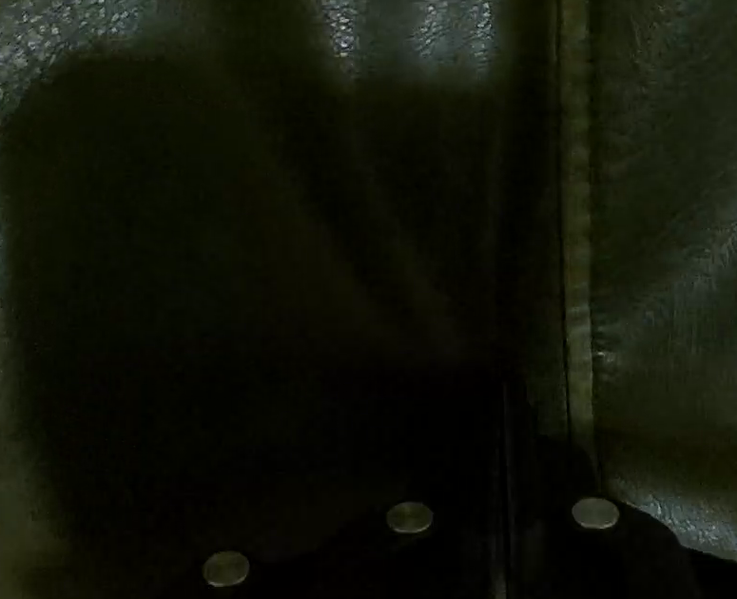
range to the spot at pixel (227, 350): 117 mm
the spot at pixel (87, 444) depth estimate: 116 mm
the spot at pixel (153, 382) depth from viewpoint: 116 mm
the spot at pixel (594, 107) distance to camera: 105 mm
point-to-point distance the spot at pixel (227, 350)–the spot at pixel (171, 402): 17 mm
